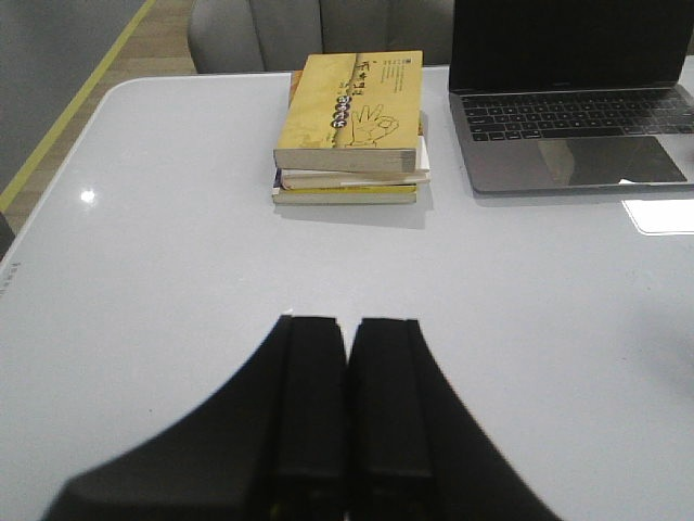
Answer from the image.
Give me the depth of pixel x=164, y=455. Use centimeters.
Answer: It's roughly 7 centimeters from the lens.
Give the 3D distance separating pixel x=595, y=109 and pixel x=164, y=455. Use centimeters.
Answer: I get 71 centimeters.
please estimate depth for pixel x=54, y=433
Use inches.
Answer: It's roughly 16 inches from the lens.
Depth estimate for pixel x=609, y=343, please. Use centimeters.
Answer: Around 43 centimeters.
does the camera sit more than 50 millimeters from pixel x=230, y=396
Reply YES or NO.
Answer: YES
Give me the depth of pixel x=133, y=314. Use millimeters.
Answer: Somewhere near 474 millimeters.
